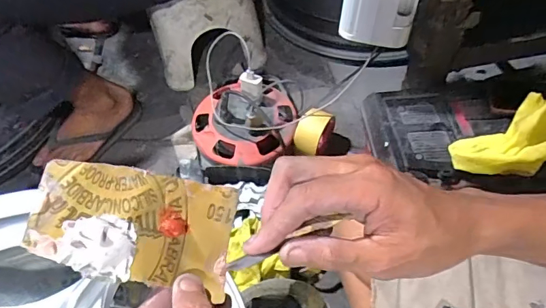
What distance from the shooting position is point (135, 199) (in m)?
0.258

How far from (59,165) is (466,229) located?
25.0 centimetres

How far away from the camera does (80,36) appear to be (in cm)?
110.8

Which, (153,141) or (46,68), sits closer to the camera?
(46,68)

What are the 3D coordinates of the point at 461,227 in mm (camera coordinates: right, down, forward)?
(121, 47, 285)

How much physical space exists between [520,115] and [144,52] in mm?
826

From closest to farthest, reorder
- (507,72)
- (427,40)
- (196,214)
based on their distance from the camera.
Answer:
1. (196,214)
2. (427,40)
3. (507,72)

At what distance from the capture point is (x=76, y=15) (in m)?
0.733

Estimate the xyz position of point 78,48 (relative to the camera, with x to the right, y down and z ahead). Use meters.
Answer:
(-0.480, -0.260, 1.100)

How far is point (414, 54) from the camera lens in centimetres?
71.3

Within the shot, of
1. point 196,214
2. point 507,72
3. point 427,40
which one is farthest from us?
point 507,72

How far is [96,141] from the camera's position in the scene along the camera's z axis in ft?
3.030

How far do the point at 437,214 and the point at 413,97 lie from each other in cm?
48.6

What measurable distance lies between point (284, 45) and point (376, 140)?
0.471 m

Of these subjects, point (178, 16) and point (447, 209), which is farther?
point (178, 16)

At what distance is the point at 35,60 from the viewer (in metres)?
0.717

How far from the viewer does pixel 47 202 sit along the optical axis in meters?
0.239

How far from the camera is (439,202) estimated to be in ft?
0.941

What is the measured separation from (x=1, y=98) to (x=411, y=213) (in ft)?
2.309

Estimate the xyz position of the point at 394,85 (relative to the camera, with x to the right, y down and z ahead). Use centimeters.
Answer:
(28.0, -15.7, 102.6)

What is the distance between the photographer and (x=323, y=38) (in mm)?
1034

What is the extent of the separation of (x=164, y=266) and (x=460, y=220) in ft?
0.610

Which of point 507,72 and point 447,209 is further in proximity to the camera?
point 507,72
